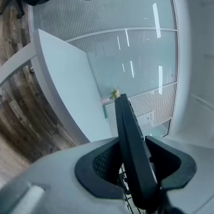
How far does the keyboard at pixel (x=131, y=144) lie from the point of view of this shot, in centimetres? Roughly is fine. 7 centimetres
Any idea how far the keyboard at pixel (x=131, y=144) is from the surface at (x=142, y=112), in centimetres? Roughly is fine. 111 centimetres
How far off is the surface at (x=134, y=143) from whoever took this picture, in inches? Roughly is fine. 3 inches
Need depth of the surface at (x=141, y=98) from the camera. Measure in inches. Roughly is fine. 38 inches
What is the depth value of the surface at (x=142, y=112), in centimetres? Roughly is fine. 108 centimetres
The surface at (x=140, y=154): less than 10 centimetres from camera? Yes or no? yes
